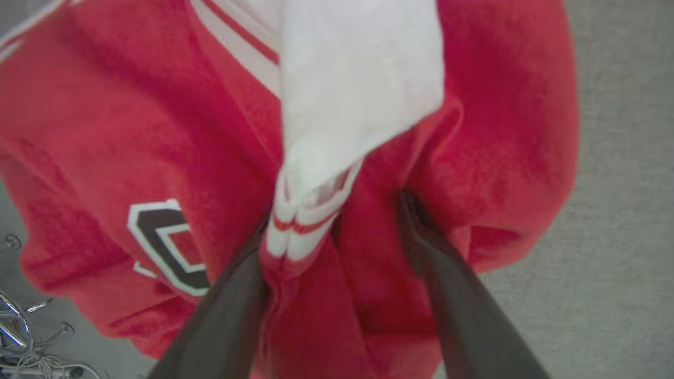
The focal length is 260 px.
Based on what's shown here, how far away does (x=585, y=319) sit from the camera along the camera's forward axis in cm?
11.1

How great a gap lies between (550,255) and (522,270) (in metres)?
0.012

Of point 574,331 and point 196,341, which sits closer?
point 196,341

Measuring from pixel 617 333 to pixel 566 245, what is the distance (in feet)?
0.207

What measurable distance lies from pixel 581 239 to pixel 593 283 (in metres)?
0.025

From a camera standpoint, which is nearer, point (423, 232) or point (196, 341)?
point (196, 341)

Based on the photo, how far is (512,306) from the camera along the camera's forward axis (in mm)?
114

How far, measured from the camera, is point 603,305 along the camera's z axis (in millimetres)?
108

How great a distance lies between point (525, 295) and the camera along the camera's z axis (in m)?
0.111

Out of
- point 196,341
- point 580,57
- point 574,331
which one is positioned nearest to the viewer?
point 196,341

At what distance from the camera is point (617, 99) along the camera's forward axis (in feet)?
0.266

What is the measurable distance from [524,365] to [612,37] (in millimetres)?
101

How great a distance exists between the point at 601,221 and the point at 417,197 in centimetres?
7.3

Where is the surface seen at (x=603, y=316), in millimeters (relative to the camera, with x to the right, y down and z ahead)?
(122, 62, 110)

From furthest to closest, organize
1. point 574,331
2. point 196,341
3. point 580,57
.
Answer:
point 574,331 > point 580,57 > point 196,341

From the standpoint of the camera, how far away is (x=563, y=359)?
122mm

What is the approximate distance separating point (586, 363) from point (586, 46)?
0.151m

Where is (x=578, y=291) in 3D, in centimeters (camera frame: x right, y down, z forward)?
(10.5, 4.8, 10.7)

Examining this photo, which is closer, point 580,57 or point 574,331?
point 580,57

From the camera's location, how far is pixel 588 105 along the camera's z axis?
83 mm

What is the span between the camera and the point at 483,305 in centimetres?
6.0

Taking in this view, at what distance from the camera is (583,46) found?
78mm

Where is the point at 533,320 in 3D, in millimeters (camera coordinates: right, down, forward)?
(92, 65, 115)
